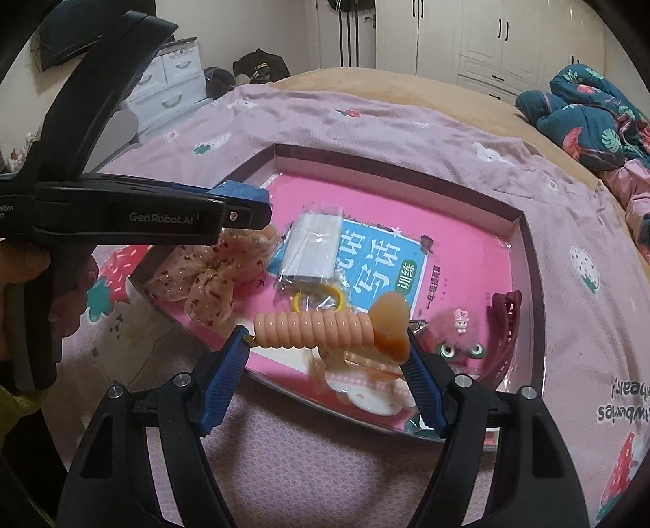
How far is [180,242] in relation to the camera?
3.37 inches

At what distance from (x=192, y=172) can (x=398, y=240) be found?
0.29 meters

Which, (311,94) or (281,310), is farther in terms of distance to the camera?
(311,94)

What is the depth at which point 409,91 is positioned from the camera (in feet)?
2.29

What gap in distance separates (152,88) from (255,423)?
148.0 centimetres

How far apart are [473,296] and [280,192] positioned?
0.22 meters

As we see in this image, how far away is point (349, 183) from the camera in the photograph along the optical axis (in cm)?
27.1

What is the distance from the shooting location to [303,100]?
489 millimetres

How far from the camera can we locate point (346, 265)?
20.1cm

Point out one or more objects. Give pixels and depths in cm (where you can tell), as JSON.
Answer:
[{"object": "frog-eyed fuzzy clip", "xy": [459, 345], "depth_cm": 13.0}, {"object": "organza bow", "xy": [207, 276], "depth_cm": 17.0}, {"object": "blue box", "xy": [240, 189], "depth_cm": 16.1}, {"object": "yellow ring", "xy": [321, 301]}, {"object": "peach spiral hair tie", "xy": [313, 329]}, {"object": "clear packet", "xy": [313, 248]}]

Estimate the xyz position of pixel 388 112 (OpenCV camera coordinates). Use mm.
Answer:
(135, -314, 423)

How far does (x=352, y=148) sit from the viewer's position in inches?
12.36

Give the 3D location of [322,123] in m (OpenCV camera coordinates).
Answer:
(0.000, -0.247, 0.378)

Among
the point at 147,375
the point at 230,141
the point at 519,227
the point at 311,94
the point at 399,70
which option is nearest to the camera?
the point at 147,375

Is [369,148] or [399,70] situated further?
[399,70]

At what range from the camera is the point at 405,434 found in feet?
0.32

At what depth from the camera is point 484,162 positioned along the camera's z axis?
0.31 metres
